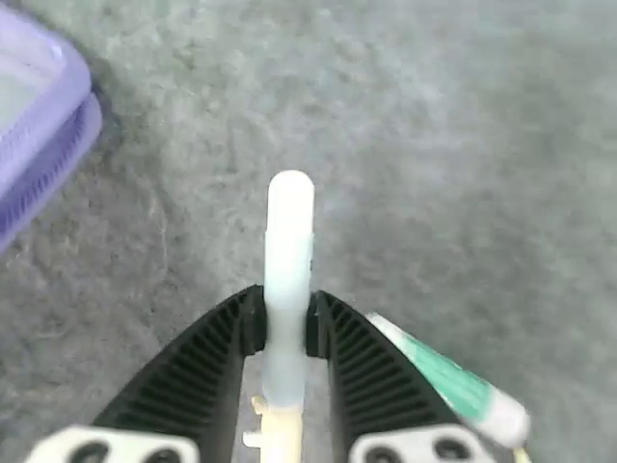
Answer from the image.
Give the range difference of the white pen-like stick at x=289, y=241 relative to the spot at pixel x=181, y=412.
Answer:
Approximately 3.5 centimetres
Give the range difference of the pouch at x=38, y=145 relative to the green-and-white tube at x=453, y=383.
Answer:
Approximately -5.0 centimetres
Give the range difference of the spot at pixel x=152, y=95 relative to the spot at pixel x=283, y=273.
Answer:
Approximately 3.9 centimetres
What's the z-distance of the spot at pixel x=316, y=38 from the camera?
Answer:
Approximately 16.3 centimetres
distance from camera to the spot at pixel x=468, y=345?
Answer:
Approximately 19.4 centimetres
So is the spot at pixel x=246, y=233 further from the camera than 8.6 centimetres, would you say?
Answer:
Yes
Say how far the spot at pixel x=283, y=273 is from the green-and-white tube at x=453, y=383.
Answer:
Approximately 9.8 centimetres
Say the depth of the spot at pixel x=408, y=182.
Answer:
Approximately 17.7 centimetres
